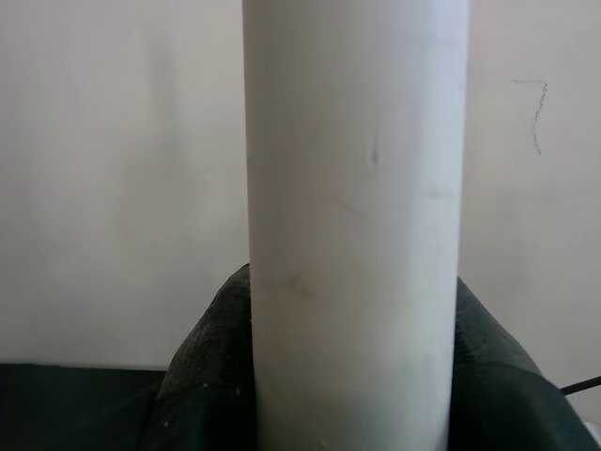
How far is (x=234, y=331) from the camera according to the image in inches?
2.60

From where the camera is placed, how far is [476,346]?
6.2 cm

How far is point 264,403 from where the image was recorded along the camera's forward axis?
0.201ft

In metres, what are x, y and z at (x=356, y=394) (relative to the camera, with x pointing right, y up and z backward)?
(0.008, -0.024, -0.055)

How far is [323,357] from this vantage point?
0.182 feet

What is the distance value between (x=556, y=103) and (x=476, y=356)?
365 millimetres

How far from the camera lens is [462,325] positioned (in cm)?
6.6

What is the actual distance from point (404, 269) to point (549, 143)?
372 millimetres

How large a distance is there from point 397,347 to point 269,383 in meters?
0.02

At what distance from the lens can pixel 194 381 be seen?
5.8 cm

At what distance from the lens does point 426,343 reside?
0.185ft

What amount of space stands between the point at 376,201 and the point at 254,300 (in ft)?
0.08

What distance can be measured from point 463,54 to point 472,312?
43 mm

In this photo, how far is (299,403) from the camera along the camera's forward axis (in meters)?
0.06

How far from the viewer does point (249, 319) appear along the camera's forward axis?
2.70 inches

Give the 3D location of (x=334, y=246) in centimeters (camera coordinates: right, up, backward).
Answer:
(0.4, -0.3, -5.4)

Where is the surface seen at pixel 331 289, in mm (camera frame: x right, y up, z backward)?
(4, -9, -54)
